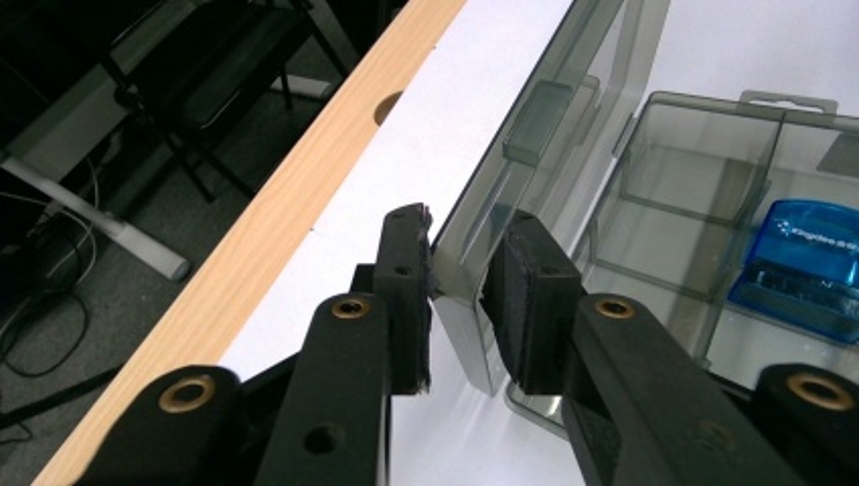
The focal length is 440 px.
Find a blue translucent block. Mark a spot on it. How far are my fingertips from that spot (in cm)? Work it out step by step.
Where the fingertips would meet: at (468, 251), depth ≈ 11.2 cm
Blue translucent block: at (797, 286), depth ≈ 19.5 cm
Ahead = object depth - fingertip depth = 19.5 - 11.2 = 8.3 cm
Right of the fingertips ≈ 15.4 cm
Down from the fingertips ≈ 1.7 cm
Total distance = √(ahead² + right² + down²) = √(8.3² + 15.4² + 1.7²) = 17.6 cm
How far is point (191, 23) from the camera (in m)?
1.100
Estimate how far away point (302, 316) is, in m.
0.293
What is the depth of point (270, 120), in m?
1.583
